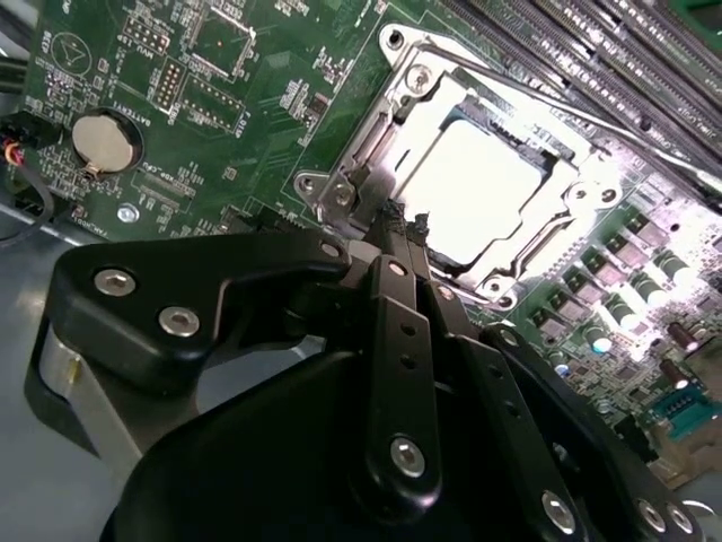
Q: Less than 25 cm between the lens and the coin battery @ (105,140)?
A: Yes
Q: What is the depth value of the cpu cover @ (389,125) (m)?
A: 0.145 m
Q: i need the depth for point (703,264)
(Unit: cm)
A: 17.5 cm
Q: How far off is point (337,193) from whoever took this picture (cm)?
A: 15.8 cm
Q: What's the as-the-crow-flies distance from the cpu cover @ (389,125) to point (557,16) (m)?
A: 0.058 m
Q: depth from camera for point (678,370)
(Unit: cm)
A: 19.6 cm
